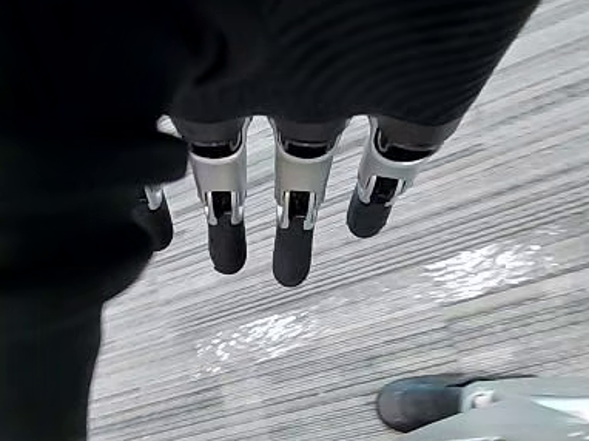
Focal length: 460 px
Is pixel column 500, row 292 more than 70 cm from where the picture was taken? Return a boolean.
False
